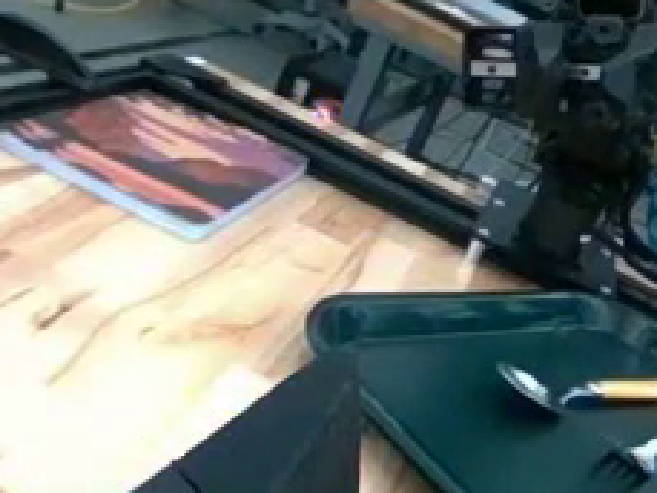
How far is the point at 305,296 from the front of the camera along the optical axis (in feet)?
1.879

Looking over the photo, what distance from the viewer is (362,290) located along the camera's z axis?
61.3 cm

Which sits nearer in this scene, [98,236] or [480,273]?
[98,236]

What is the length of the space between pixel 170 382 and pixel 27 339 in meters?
0.066

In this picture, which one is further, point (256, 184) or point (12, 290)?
point (256, 184)

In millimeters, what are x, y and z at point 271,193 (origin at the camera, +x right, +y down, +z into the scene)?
(-41, -40, 703)

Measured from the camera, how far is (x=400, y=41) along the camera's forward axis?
6.807 feet

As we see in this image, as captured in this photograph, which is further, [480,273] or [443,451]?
[480,273]

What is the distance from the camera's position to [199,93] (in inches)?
32.28

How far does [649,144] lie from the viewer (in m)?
0.694

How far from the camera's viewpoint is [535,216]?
0.752 metres

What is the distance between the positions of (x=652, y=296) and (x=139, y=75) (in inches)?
18.34

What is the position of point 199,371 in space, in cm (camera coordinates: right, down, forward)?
(-6.1, 6.0, 45.8)

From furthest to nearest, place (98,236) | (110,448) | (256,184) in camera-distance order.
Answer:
(256,184), (98,236), (110,448)

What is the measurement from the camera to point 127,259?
1.739ft

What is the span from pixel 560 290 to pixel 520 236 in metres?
0.058

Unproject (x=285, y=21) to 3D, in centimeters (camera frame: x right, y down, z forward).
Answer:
(-21.7, -120.0, 497.2)

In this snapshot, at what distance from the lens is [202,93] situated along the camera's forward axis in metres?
0.824

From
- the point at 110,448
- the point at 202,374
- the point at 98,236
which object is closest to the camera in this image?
the point at 110,448

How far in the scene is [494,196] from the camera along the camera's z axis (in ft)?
2.572

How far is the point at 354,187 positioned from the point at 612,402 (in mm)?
293

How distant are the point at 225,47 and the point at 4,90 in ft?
12.861

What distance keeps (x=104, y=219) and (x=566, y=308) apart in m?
0.338
